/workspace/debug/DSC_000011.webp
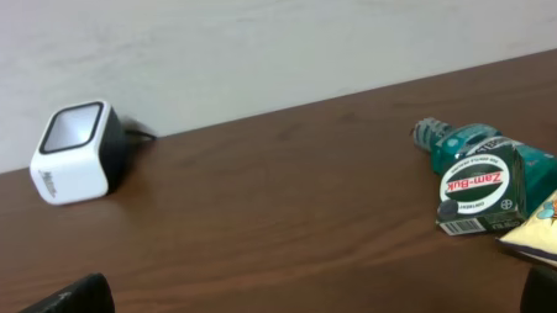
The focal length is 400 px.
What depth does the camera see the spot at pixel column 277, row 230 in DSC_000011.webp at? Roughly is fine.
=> About 15 in.
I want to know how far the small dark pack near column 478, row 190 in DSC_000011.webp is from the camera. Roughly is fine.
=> About 12 in.
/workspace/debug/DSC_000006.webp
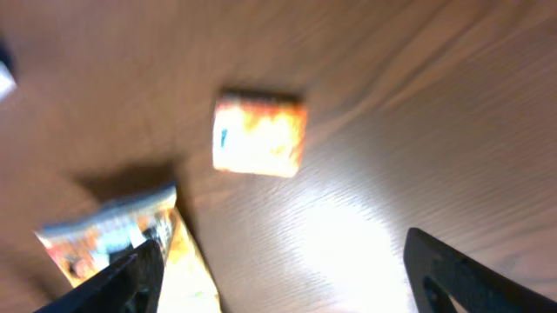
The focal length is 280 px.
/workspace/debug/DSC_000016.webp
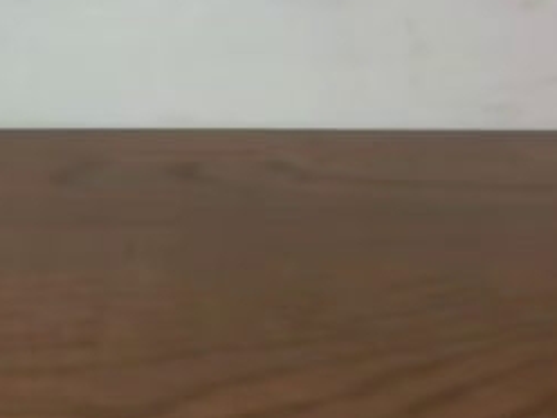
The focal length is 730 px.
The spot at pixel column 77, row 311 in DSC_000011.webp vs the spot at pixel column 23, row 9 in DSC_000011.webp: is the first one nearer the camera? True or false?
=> True.
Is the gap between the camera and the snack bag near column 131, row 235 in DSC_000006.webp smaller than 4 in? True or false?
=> False.
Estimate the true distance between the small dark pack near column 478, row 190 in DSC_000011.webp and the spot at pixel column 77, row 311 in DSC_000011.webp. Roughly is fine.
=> About 11 in.
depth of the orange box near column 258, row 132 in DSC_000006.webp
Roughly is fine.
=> About 9 in.
